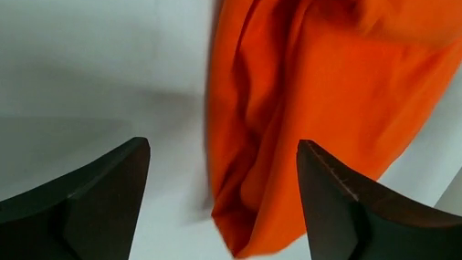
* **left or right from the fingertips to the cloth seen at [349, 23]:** Right.
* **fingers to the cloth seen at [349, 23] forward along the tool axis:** 5.5 cm.
